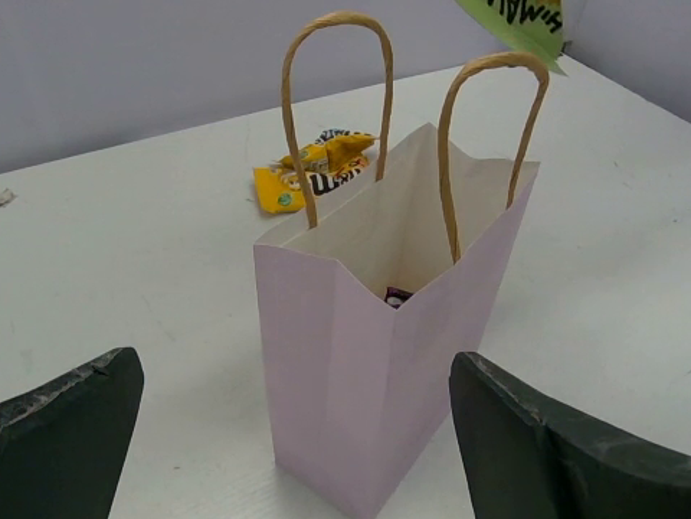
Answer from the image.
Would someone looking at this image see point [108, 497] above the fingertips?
no
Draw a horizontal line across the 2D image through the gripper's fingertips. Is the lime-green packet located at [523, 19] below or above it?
above
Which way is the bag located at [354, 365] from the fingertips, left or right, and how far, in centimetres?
2.5 centimetres to the right
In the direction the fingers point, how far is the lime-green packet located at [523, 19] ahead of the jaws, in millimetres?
243 millimetres
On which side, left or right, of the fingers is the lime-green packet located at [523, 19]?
right
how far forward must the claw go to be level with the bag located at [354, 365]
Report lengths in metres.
0.068 metres
